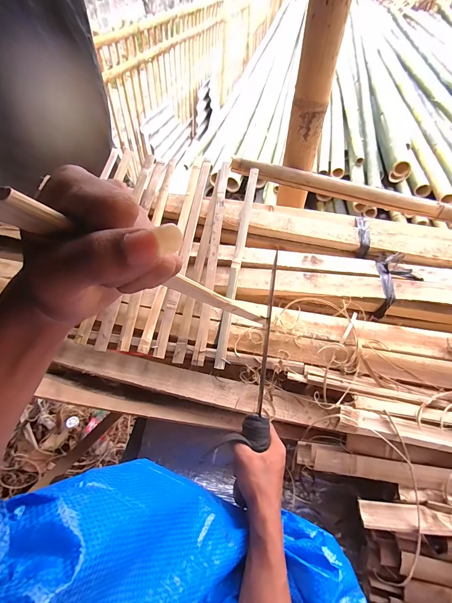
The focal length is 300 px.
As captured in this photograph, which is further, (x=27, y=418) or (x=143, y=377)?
(x=27, y=418)

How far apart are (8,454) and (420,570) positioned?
1.136 meters

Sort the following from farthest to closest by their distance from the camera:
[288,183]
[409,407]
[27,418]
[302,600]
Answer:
[27,418] → [288,183] → [409,407] → [302,600]

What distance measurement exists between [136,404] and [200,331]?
178mm

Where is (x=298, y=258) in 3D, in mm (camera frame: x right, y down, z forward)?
(156, -91, 643)

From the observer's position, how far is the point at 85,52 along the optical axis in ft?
2.518

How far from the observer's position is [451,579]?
0.418 m

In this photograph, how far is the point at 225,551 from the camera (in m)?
0.335

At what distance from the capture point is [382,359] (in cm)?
52.5

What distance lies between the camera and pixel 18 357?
0.190 m

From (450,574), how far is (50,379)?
707 millimetres

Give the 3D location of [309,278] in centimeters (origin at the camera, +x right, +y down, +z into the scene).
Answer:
(17.1, -4.7, 62.0)

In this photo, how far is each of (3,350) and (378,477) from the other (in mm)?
517

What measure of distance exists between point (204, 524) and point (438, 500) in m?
0.352

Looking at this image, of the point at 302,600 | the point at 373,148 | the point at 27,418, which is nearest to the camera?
the point at 302,600

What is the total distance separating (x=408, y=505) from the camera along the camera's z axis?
43.7 centimetres

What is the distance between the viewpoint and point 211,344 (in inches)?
22.28

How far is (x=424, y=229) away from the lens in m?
0.686

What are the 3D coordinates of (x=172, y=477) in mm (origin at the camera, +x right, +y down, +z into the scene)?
(-62, 205, 351)

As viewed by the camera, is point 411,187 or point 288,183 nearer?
point 288,183

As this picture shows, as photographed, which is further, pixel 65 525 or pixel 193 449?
pixel 193 449

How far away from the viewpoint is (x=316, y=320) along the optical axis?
576 mm

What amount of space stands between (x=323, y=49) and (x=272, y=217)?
0.342 meters
